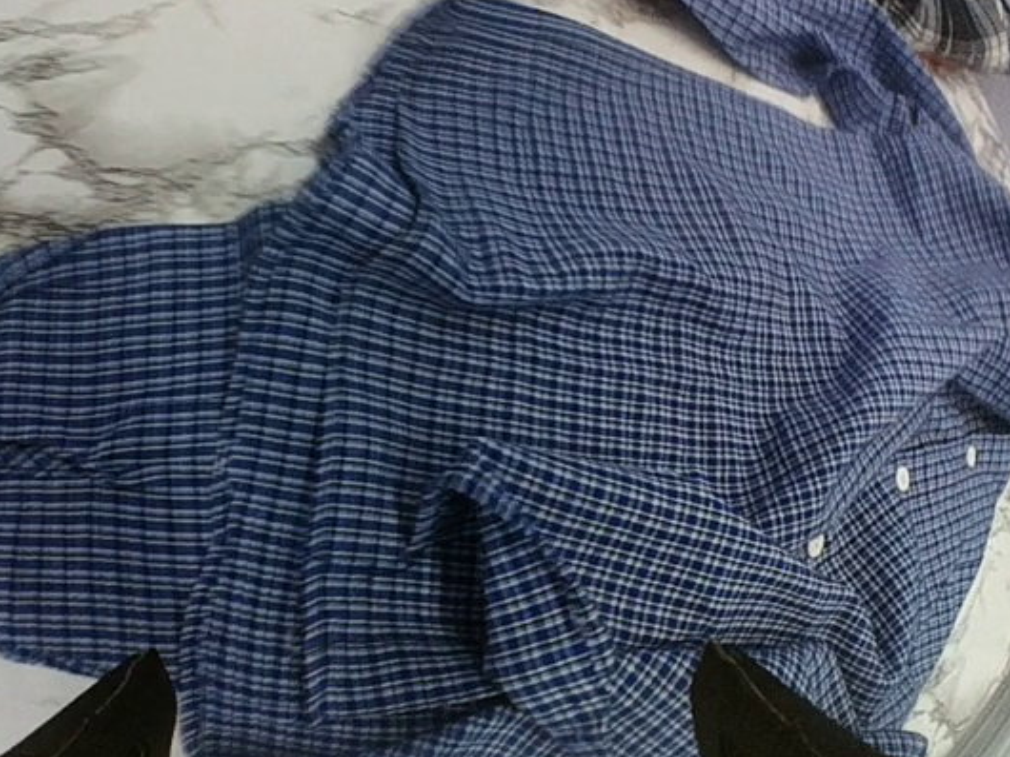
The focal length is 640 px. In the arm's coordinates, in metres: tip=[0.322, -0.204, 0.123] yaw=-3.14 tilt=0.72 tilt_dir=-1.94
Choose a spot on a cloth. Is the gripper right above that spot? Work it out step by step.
Cloth: pixel (612, 367)
Going straight down, the gripper lands at: (336, 609)
Offset right in the picture ≈ 0.101 m
Offset up in the picture ≈ 0.081 m
Picture right, in the arm's axes = (cos(yaw), sin(yaw)) = (cos(-3.14), sin(-3.14)) = (-1.000, -0.002)
Picture up, in the arm's axes = (-sin(yaw), cos(yaw)) = (0.002, -1.000)
Move = offset right · picture right + offset up · picture up = 0.101 · (-1.000, -0.002) + 0.081 · (0.002, -1.000) = (-0.101, -0.081) m
Target = tip + move = (0.322, -0.204) + (-0.101, -0.081) = (0.221, -0.285) m
Distance to move = √((-0.101)² + (-0.081)²) = 0.129 m
Lined up (within 0.02 m)? 0.129 ≥ 0.02, so no
